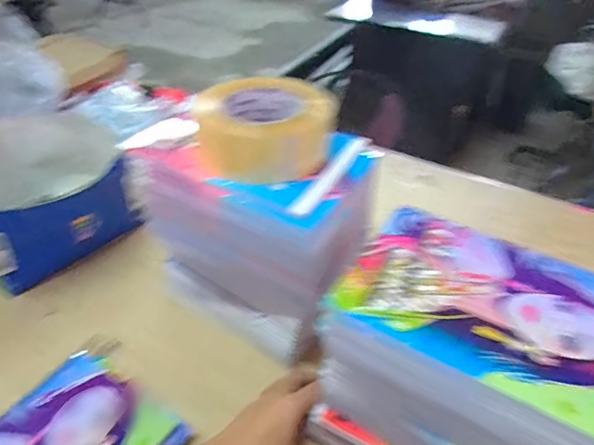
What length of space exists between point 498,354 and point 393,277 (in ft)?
0.294

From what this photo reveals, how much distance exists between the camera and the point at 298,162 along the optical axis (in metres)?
0.431

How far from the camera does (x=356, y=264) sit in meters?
0.365

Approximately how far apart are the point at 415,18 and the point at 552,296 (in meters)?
2.348

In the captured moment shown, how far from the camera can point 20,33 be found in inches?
36.65

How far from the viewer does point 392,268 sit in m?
0.365

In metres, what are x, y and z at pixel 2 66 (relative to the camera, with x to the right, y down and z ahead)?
(-0.511, -0.270, 0.804)

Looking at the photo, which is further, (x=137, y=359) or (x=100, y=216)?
(x=100, y=216)

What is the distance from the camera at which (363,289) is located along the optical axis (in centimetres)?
34.6

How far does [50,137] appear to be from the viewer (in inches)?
29.47

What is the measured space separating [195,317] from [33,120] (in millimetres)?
413

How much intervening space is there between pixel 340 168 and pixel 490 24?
6.952 feet

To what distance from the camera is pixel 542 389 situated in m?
0.288

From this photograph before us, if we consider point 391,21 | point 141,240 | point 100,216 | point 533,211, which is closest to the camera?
point 100,216

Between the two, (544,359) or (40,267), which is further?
(40,267)

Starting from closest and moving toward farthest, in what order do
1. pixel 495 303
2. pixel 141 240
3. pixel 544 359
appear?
pixel 544 359
pixel 495 303
pixel 141 240

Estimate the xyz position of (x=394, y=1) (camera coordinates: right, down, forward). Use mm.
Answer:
(505, -1144, 2403)

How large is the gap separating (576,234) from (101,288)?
0.768 metres

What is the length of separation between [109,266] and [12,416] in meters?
0.280

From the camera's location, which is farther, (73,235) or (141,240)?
(141,240)

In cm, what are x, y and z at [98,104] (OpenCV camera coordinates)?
(-41.6, -24.8, 97.4)

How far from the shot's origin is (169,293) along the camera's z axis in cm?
59.3

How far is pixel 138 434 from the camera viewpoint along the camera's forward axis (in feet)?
1.476
